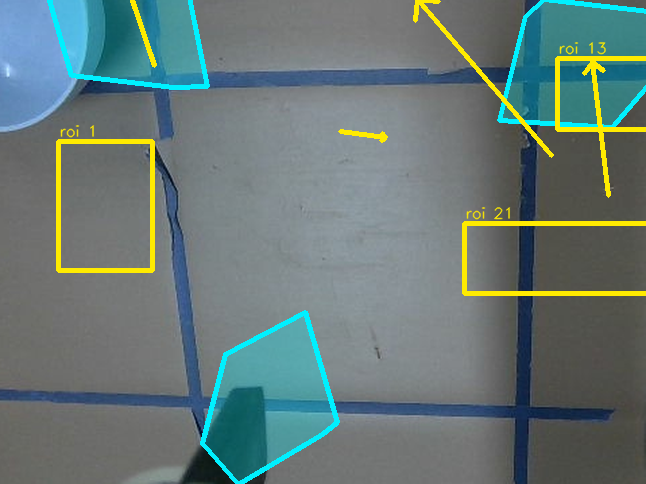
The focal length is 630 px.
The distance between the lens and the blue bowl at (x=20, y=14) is 15.7 inches.
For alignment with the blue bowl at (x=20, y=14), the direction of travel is left.
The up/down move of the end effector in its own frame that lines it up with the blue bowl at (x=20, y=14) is 5.3 inches up.
